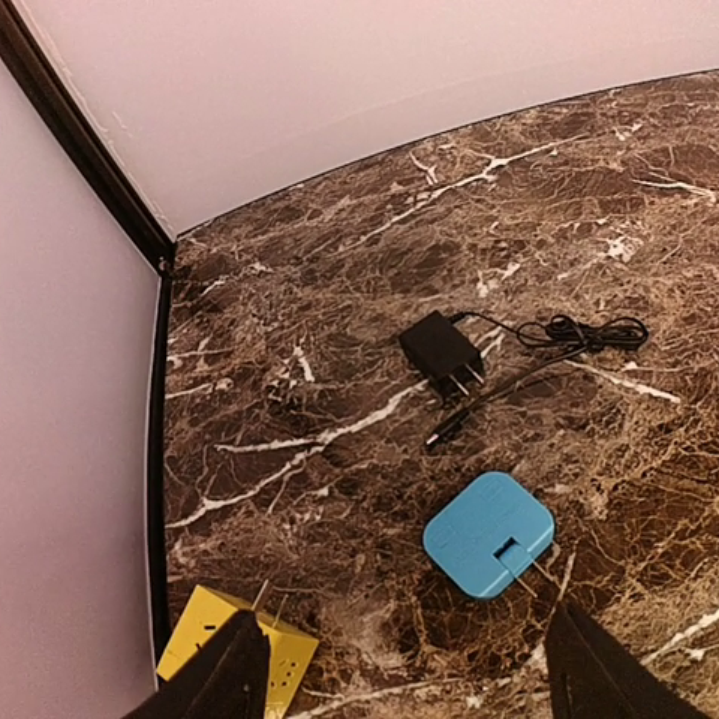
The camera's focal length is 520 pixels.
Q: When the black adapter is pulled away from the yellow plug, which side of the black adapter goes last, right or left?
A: Left
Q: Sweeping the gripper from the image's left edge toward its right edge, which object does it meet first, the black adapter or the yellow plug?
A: The yellow plug
